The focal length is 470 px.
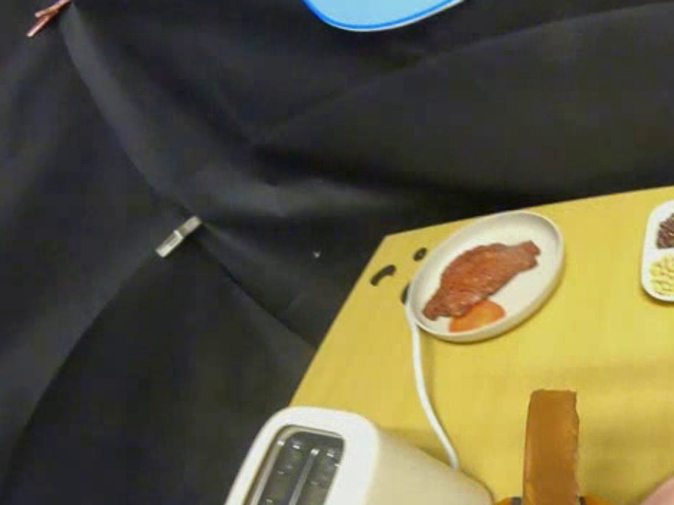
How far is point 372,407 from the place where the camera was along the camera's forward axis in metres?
0.534

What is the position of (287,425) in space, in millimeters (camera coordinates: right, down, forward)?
(-44, 135, 320)

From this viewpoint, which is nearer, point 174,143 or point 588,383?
point 588,383

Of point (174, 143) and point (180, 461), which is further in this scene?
point (174, 143)

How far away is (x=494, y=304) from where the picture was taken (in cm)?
52.7

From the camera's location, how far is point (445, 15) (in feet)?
1.768

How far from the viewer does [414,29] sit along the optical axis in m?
0.576

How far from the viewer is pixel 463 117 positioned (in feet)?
2.105

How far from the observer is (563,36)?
48.0 centimetres

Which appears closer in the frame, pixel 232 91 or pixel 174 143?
pixel 232 91

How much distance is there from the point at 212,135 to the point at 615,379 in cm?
85.9

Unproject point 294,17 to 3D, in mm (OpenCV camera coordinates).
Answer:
(-110, -400, 643)

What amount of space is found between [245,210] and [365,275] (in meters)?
0.325

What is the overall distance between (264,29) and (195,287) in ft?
1.860

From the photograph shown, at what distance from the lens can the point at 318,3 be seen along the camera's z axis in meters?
0.603

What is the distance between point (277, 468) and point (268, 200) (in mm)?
727

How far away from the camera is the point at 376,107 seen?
70.3 cm

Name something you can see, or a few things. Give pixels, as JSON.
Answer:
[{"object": "bread slice", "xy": [550, 485]}]
